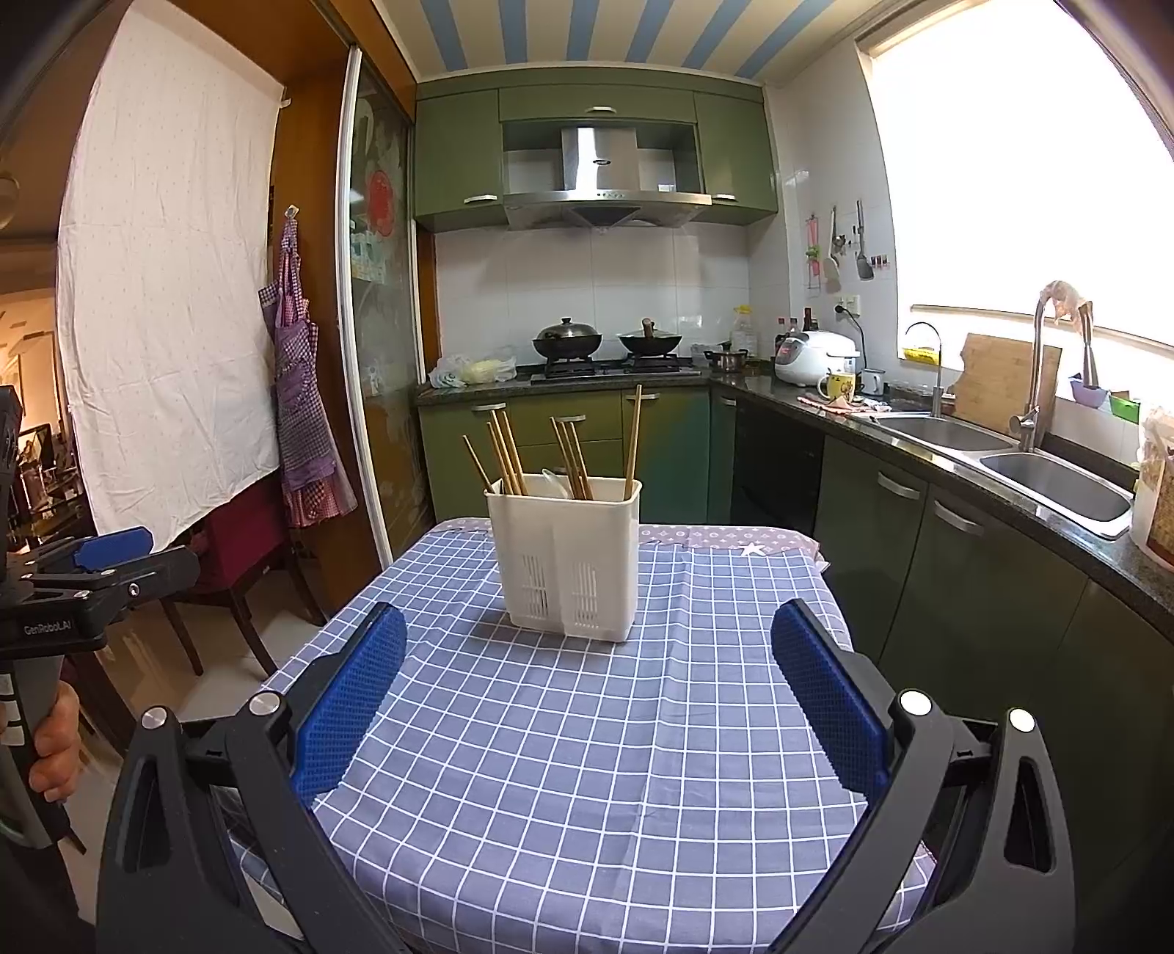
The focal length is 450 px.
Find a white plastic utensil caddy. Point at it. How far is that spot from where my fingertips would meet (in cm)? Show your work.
Where the fingertips would meet: pixel (587, 608), depth ≈ 12.9 cm
White plastic utensil caddy: pixel (564, 555), depth ≈ 41.8 cm
Forward = object depth − fingertip depth = 41.8 − 12.9 = 28.9 cm
Right of the fingertips ≈ -1.8 cm
Down from the fingertips ≈ 3.0 cm
Straight-line distance = √(forward² + right² + down²) = √(28.9² + (-1.8)² + 3.0²) = 29.1 cm
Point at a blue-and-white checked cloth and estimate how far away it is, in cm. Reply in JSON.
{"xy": [532, 793], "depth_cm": 27.4}
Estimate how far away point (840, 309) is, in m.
1.606
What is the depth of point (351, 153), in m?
0.990
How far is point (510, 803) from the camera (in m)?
0.264
